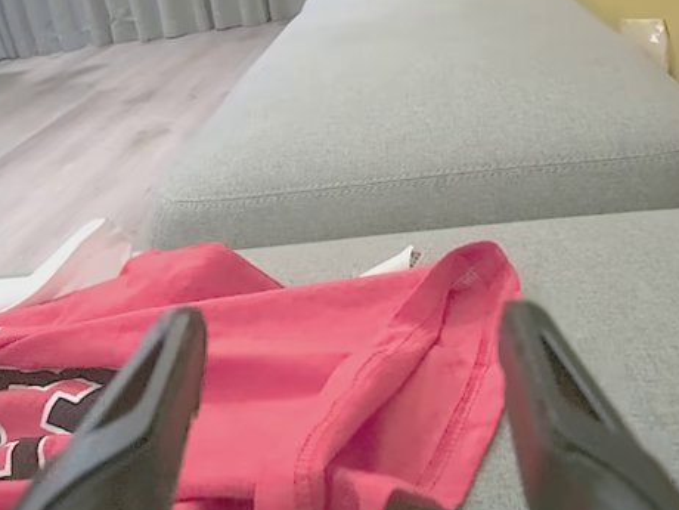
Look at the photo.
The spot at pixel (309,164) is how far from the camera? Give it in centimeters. 67.0cm.
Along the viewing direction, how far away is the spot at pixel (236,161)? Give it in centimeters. 69.7cm.
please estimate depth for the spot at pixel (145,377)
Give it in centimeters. 9.8cm.
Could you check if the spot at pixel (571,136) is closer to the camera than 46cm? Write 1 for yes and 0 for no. 0
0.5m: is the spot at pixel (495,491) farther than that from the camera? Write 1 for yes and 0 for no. 0
